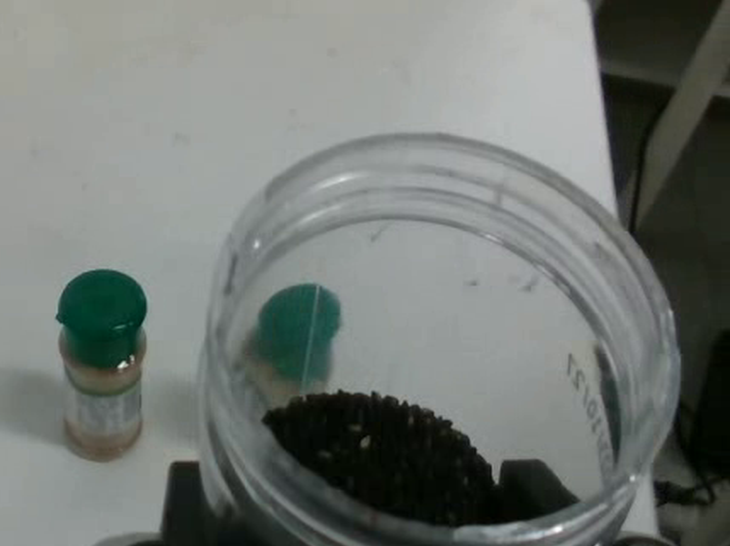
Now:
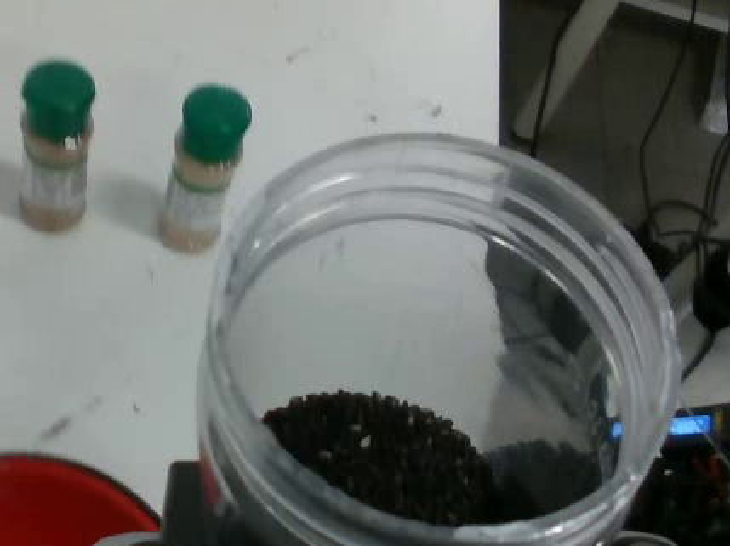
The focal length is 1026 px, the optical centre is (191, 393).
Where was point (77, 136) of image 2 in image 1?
[128, 357]
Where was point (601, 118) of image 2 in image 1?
[697, 214]
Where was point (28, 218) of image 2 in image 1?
[74, 444]
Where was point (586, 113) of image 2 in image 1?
[680, 210]
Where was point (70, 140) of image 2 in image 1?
[120, 363]
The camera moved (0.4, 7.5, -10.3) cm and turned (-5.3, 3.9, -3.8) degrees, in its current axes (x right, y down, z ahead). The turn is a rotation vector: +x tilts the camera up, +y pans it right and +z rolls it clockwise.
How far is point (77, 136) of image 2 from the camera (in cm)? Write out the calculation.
In image 1: (128, 357)
Lens distortion: small
With the camera's turn undone = (128, 357) rotated by (5.3, -3.9, 3.8) degrees = (62, 254)
Parallax in y = 254 - 136 = 118 px
Pixels from centre = 254 - 393 = -139 px
Depth = (focal length · move down - pixels from centre · move ahead) / parallax = (1026 · 7.5 - (-139) · (-10.3)) / 118 = (7695 - 1431.7) / 118 = 6263.3 / 118 = 53.1 cm
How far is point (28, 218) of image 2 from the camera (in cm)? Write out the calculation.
In image 1: (74, 444)
Lens distortion: small
With the camera's turn undone = (74, 444) rotated by (5.3, -3.9, 3.8) degrees = (3, 339)
Parallax in y = 339 - 218 = 121 px
Pixels from centre = 339 - 393 = -54 px
Depth = (focal length · move down - pixels from centre · move ahead) / parallax = (1026 · 7.5 - (-54) · (-10.3)) / 121 = (7695 - 556.2) / 121 = 7138.8 / 121 = 59.0 cm
